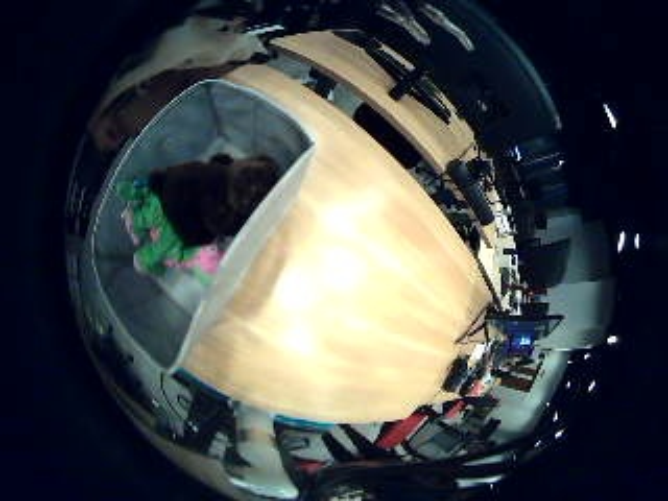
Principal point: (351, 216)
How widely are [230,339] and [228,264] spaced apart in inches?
9.13

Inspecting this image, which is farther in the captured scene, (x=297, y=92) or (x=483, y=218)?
(x=483, y=218)

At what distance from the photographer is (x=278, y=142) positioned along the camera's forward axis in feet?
0.673

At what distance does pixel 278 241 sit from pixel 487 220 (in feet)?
2.275

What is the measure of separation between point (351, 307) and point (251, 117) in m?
0.396

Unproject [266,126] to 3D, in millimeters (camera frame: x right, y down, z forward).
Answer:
(-120, -147, 187)

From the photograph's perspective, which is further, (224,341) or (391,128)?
(391,128)

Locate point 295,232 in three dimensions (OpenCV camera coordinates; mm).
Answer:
(-103, 11, 296)

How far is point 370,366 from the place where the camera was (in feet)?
1.028

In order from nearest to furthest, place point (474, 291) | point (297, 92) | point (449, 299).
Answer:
point (297, 92)
point (449, 299)
point (474, 291)

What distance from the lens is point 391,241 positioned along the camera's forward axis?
0.386 meters

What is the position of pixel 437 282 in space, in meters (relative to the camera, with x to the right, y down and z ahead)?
(0.283, 0.177, 0.444)

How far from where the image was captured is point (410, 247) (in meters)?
0.410

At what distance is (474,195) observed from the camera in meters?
0.428

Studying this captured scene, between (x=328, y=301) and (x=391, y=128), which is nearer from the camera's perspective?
(x=328, y=301)

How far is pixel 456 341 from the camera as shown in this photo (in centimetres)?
52.9

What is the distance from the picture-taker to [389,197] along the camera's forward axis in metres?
0.402

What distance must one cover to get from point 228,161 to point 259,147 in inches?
3.23

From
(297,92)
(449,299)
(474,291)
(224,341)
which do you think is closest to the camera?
(224,341)

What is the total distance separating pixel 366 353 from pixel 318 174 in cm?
43.7

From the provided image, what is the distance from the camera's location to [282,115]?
162 mm

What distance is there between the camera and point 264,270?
262 millimetres

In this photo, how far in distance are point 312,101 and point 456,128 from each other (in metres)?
0.673
